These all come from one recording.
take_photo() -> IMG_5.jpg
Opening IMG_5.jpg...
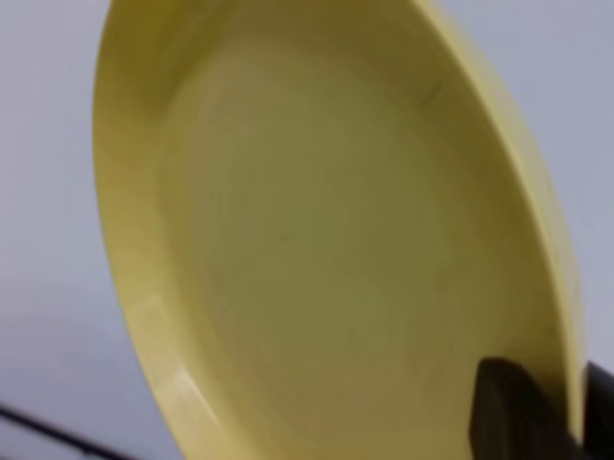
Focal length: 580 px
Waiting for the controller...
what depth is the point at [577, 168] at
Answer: about 0.315 meters
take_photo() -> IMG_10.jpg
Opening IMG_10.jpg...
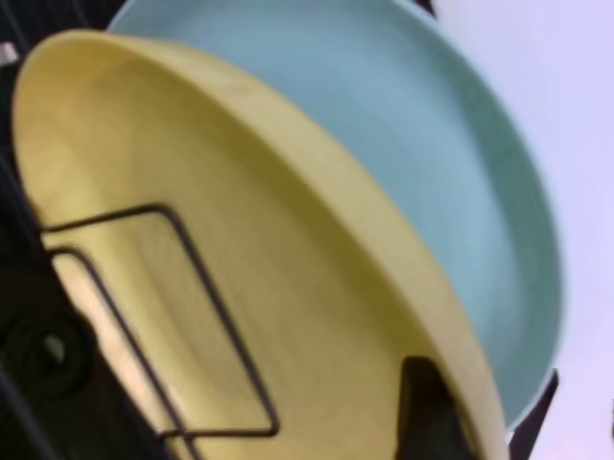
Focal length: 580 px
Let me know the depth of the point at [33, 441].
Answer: about 0.245 meters
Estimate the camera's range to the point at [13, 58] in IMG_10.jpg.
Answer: about 0.258 meters
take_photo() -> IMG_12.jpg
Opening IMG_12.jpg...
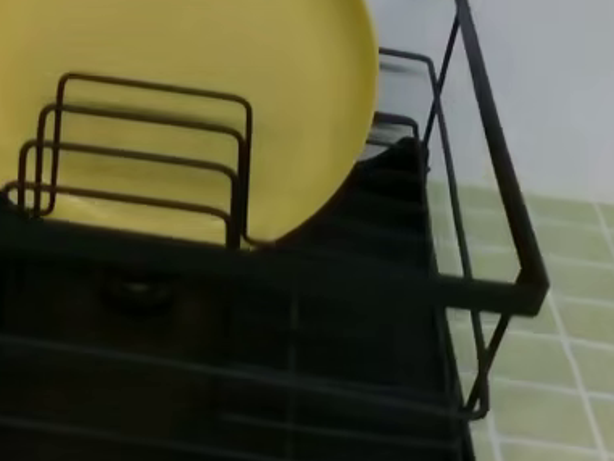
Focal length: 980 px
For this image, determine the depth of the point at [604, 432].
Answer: about 0.466 meters
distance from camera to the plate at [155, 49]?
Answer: about 0.454 meters
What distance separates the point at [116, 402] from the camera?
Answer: about 0.402 meters
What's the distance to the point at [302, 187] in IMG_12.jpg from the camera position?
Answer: about 0.471 meters
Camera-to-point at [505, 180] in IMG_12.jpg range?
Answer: about 0.382 meters
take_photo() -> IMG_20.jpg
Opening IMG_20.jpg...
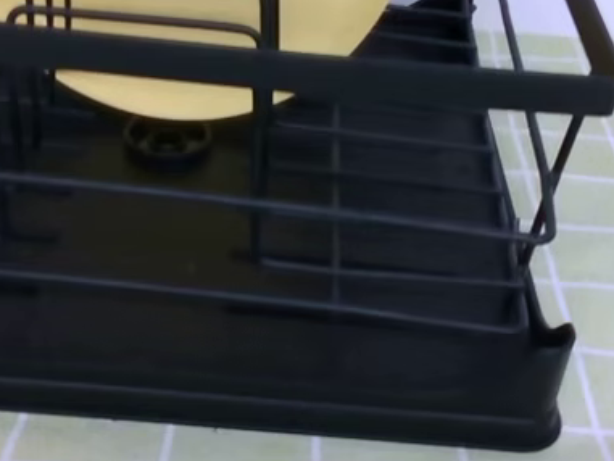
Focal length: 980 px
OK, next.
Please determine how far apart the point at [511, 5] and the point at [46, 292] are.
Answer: about 0.367 meters
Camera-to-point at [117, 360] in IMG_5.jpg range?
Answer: about 0.382 meters
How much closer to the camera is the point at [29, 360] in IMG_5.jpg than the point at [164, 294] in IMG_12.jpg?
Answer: 0.071 meters
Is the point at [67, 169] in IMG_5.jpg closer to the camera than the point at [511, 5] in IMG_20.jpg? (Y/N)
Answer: Y
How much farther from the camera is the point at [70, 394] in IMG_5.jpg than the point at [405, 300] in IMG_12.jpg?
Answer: 0.074 meters
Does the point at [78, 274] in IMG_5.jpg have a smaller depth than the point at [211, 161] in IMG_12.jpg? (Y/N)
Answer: Y
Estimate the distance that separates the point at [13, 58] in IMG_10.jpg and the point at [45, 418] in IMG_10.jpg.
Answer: about 0.157 meters
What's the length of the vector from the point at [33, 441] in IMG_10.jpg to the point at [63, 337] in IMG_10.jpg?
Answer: about 0.044 meters
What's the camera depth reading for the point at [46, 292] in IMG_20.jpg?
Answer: about 0.360 meters
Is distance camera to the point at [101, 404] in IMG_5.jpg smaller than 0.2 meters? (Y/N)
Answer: N
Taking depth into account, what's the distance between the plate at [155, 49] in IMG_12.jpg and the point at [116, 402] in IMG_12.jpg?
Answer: about 0.164 meters
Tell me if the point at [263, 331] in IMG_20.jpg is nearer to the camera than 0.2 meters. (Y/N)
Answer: N
